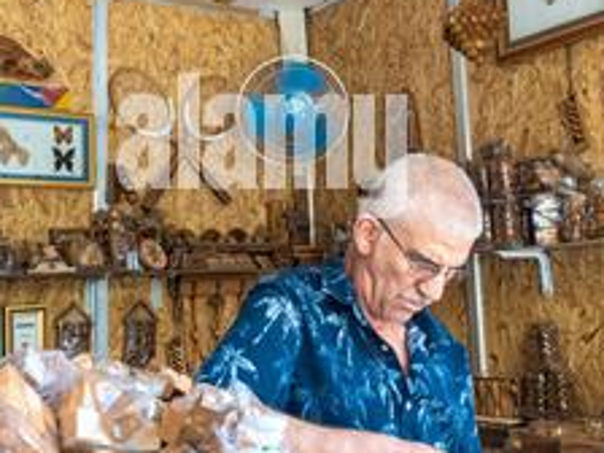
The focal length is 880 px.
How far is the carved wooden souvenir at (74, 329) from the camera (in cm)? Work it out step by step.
Opposite edges: (73, 303), (73, 355)
Actual span ~ 26.4 cm
Span in pixels = 355 - 303 = 52 px
Depth = focal length * actual span / span in pixels = 880 * 26.4 / 52 = 446.8 cm
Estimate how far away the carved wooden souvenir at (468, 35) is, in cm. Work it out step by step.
Opposite edges: (471, 1), (471, 61)
Actual span ~ 25.6 cm
Span in pixels = 61 - 1 = 60 px
Depth = focal length * actual span / span in pixels = 880 * 25.6 / 60 = 375.5 cm
